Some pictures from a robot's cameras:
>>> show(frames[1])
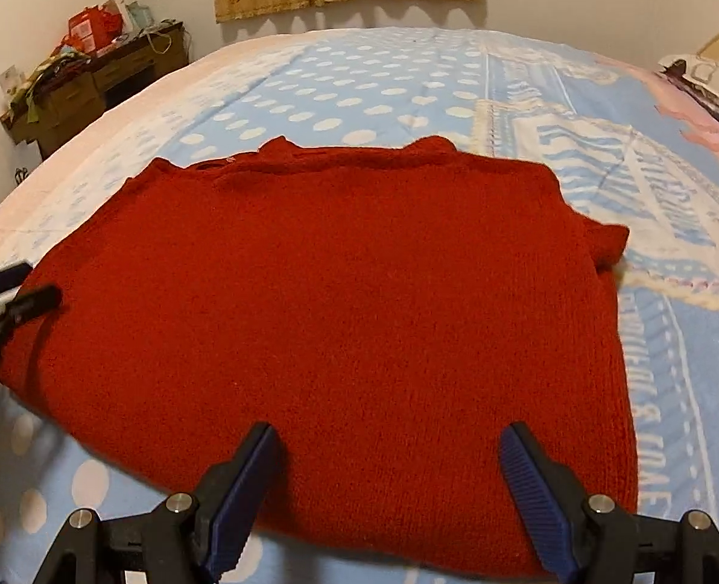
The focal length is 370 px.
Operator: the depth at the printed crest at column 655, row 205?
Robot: I'd estimate 238 millimeters.
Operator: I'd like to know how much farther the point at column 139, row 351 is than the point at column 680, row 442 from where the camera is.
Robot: 60 millimeters.
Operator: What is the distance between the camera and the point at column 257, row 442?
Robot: The point at column 257, row 442 sits about 99 millimeters away.
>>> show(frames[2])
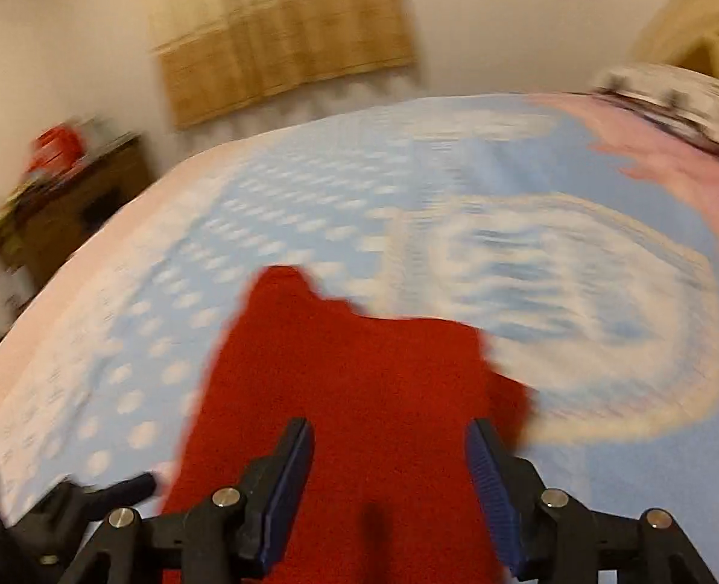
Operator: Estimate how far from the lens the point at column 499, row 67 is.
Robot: Roughly 1645 millimeters.
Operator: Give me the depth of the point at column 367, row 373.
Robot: It's 215 millimeters away.
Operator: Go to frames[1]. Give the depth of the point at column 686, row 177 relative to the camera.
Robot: Around 273 millimeters.
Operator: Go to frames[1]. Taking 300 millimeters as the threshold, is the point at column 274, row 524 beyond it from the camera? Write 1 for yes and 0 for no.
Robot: 0
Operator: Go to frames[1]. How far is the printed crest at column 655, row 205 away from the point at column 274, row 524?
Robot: Roughly 351 millimeters in a straight line.
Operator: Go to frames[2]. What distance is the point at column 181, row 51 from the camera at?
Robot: 1715 millimeters or so.
